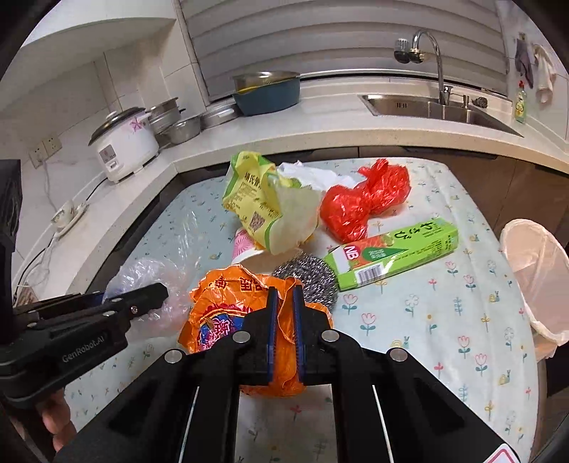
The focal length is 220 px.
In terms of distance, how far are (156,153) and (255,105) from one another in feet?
1.372

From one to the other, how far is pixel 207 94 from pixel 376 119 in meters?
0.922

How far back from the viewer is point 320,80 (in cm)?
81.0

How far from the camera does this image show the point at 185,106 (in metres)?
0.941

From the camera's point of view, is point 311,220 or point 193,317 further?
point 311,220

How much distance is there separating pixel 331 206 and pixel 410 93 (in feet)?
2.969

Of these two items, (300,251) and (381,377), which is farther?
(300,251)

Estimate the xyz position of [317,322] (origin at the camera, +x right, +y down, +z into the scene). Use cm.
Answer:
(1.4, 3.5, 8.9)

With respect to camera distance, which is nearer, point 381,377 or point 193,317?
point 381,377

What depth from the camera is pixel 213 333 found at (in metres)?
0.134

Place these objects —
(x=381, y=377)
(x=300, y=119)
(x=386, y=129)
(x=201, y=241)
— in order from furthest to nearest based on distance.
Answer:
1. (x=300, y=119)
2. (x=386, y=129)
3. (x=201, y=241)
4. (x=381, y=377)

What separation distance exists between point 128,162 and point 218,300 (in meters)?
0.722

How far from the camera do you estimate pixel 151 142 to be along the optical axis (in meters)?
0.639

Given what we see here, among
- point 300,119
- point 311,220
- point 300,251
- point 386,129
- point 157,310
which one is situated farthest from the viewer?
point 300,119

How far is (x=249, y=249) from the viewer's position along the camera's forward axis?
0.257 metres

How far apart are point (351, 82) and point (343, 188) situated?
31.98 inches

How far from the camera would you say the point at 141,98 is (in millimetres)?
806

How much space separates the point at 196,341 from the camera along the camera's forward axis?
13.6 cm

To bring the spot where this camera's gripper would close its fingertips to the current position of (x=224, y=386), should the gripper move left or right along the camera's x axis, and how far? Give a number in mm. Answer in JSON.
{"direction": "left", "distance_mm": 20}

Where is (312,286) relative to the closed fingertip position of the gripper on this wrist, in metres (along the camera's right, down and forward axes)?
(0.023, 0.007, 0.073)

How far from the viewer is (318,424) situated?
0.451 feet

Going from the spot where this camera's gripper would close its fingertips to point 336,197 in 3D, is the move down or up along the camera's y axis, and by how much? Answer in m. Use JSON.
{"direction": "up", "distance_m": 0.090}

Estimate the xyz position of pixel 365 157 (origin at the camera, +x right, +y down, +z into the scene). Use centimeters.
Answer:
(17.8, -18.3, 44.9)

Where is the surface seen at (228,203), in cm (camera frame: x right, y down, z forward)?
(-7.5, -4.7, 28.1)

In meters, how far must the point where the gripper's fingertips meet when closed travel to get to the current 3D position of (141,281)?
0.109

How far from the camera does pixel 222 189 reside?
0.489 metres

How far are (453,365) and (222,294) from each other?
217 mm
